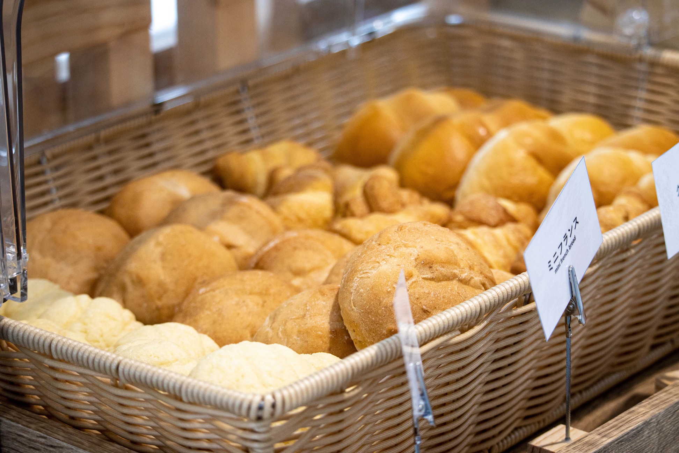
Question: Quick question, how long is the metal clip stand seen at (x=581, y=321)? (Unit: m)
Answer: ~0.100 meters

Question: What does the white label card seen at (x=563, y=247) measure lengthwise? (Unit: m)
Answer: ~0.105 meters

